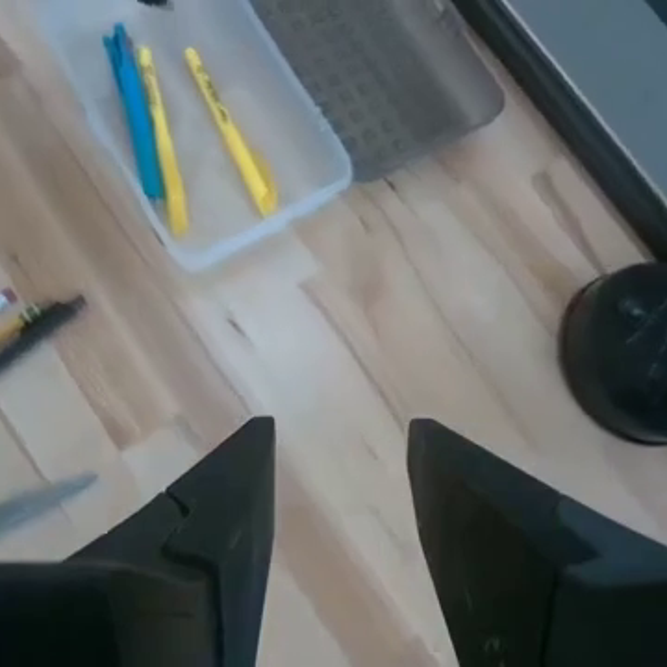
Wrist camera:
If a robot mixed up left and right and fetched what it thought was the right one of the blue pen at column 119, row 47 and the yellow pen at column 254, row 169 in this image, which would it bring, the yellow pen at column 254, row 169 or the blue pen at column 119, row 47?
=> The blue pen
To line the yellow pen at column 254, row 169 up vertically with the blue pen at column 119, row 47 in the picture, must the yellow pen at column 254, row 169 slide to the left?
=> Yes
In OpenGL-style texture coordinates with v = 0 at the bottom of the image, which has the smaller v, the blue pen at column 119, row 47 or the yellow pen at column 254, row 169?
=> The yellow pen
